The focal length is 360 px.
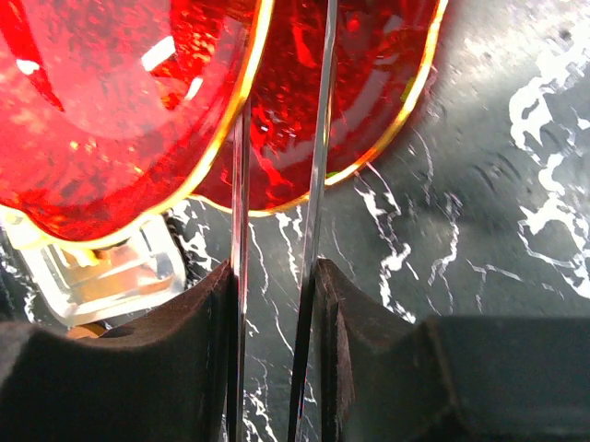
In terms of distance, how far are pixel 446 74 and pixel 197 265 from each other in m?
0.23

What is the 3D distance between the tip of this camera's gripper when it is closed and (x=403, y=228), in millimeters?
102

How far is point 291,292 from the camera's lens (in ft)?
0.89

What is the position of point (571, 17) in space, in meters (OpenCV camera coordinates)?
(0.119, -0.090, 0.156)

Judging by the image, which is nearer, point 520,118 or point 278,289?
point 520,118

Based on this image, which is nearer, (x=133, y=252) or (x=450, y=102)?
(x=450, y=102)

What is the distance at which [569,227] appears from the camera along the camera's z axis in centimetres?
17.9

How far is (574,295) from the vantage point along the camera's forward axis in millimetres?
187

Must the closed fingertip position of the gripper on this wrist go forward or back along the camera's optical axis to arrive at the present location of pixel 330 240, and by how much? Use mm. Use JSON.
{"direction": "forward", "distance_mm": 95}

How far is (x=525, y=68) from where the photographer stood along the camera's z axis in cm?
16.8

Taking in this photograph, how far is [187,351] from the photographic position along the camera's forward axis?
6.5 centimetres

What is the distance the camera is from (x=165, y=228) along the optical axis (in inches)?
12.15

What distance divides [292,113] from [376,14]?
7.2 centimetres

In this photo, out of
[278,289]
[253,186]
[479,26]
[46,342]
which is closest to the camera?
[46,342]

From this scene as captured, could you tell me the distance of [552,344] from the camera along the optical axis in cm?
3.2

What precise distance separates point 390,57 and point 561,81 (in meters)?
0.08

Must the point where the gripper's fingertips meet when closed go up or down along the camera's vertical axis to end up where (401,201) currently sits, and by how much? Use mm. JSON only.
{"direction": "up", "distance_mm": 30}

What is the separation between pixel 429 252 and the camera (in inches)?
8.49

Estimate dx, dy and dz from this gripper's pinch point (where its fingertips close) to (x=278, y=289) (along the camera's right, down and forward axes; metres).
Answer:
(-0.005, 0.033, 0.128)

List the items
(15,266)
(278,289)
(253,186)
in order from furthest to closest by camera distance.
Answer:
(15,266) → (278,289) → (253,186)

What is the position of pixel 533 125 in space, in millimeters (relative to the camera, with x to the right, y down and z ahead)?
(115, -48, 173)

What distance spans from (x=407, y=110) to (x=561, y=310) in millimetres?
136

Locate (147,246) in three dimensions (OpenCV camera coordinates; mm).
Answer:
(-137, 20, 333)

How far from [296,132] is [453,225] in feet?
0.36

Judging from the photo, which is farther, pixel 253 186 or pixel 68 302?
pixel 68 302

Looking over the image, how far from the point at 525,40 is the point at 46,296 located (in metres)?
0.52

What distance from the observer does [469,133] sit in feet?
0.61
